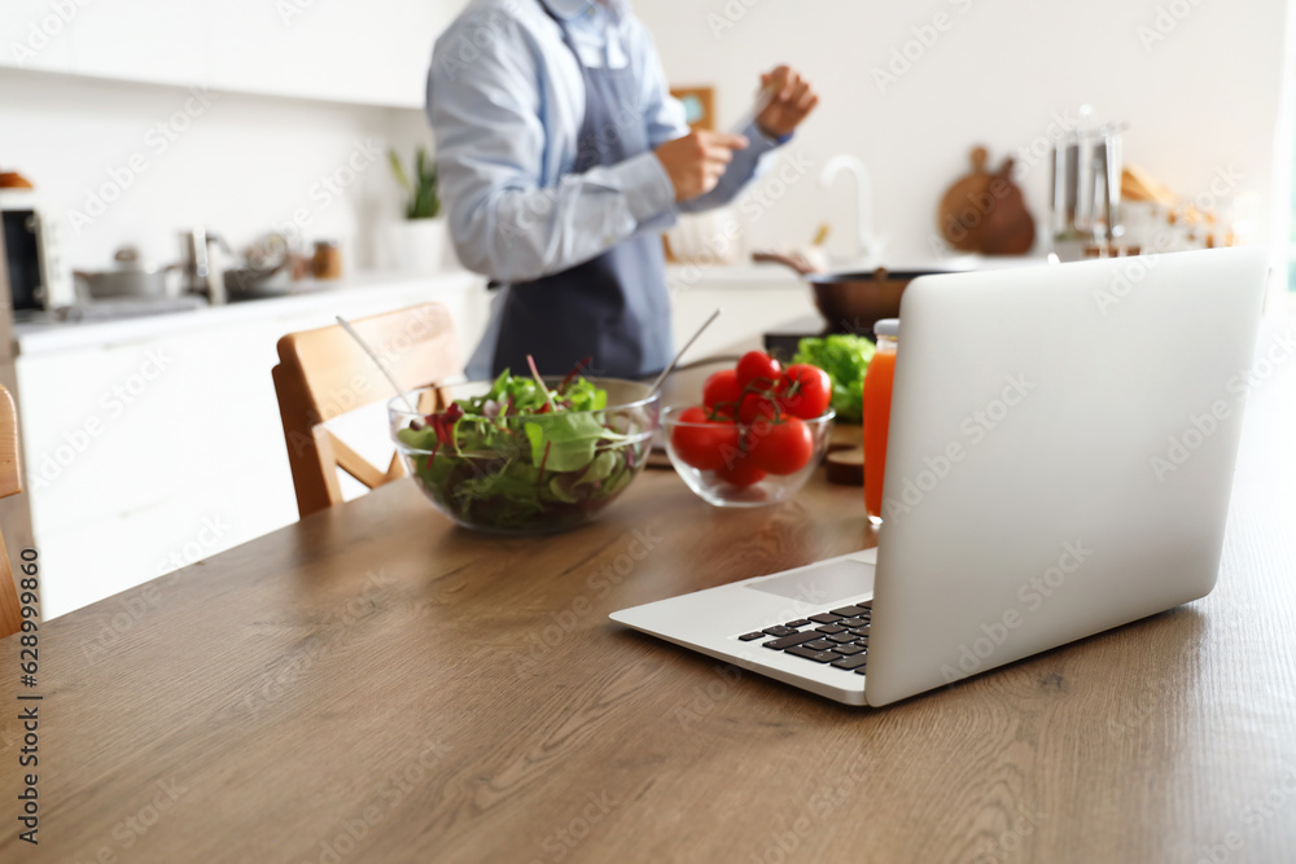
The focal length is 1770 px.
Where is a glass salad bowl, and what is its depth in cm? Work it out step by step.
Pixel: (525, 448)
Edge pixels: (401, 454), (649, 443)
Size in the image = sqrt((649 - 401)**2 + (454 - 443)**2) = 248 px
Real size ~ 22.1 cm
Distance = focal length * real size / size in the image = 1770 * 22.1 / 248 = 157.7 cm
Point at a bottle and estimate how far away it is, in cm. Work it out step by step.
Pixel: (878, 415)
Edge pixels: (870, 521), (885, 319)
Size in the image = sqrt((885 - 870)**2 + (521 - 319)**2) = 203 px
Real size ~ 17.4 cm
Distance = focal length * real size / size in the image = 1770 * 17.4 / 203 = 151.7 cm
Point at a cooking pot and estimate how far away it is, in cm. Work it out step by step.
Pixel: (850, 292)
Edge pixels: (752, 258), (949, 271)
Size in the image = sqrt((949 - 752)**2 + (271 - 258)**2) = 197 px
Real size ~ 24.6 cm
Distance = focal length * real size / size in the image = 1770 * 24.6 / 197 = 221.0 cm
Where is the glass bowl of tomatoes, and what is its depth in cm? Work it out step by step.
Pixel: (752, 432)
Edge pixels: (679, 474), (831, 385)
Size in the image = sqrt((831 - 679)**2 + (474 - 385)**2) = 176 px
Real size ~ 16.3 cm
Distance = focal length * real size / size in the image = 1770 * 16.3 / 176 = 163.9 cm
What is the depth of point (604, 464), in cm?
157.2
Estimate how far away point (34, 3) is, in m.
3.262
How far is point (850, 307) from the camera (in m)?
2.215
